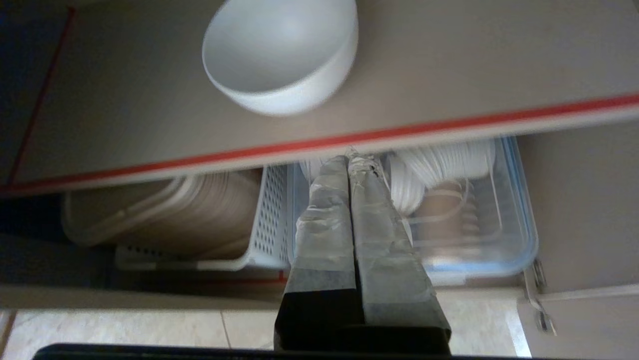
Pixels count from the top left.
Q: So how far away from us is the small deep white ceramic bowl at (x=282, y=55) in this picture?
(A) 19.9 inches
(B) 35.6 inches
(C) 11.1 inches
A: C
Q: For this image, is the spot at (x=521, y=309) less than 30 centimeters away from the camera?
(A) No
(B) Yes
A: A
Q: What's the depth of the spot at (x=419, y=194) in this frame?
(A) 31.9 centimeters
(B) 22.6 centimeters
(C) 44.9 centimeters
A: C
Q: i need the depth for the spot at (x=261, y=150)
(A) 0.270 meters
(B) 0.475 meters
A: A
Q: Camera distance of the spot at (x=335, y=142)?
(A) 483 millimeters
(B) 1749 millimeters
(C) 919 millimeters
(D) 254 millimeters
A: D
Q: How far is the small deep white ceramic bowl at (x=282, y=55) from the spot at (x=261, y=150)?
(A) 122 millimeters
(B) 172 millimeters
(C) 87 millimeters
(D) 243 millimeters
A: C
